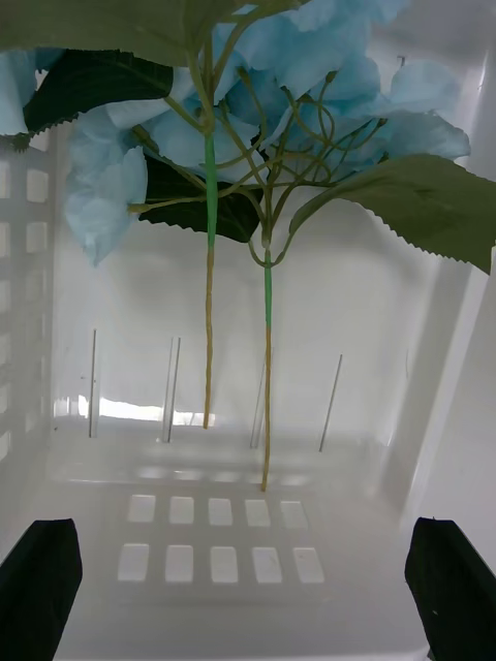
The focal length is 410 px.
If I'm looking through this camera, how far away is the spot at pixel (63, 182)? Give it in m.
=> 0.215m
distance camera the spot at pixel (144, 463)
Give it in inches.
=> 10.8in
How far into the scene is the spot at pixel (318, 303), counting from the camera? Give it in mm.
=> 261mm
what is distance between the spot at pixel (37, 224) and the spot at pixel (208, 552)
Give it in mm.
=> 209mm
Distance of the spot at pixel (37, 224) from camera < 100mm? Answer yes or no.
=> no
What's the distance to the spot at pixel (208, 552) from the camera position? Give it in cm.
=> 24.0cm
